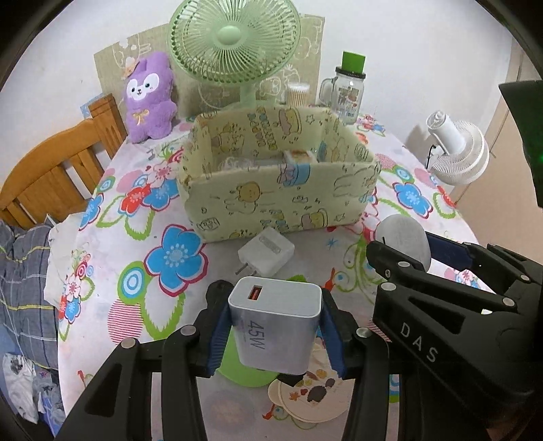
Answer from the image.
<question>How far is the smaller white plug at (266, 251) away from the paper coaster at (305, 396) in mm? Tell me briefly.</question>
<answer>Roughly 148 mm.</answer>
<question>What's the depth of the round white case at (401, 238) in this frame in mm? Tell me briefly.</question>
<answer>Looks like 129 mm.</answer>
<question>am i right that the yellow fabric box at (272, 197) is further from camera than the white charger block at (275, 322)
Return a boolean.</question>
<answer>true</answer>
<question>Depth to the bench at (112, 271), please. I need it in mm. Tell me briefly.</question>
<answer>215 mm, roughly.</answer>
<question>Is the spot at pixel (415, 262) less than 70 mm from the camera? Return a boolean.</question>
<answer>false</answer>
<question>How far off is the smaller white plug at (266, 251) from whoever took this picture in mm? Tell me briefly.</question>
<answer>Looks like 212 mm.</answer>
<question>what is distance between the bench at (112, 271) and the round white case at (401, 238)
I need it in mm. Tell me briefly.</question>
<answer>Estimated: 322 mm.</answer>
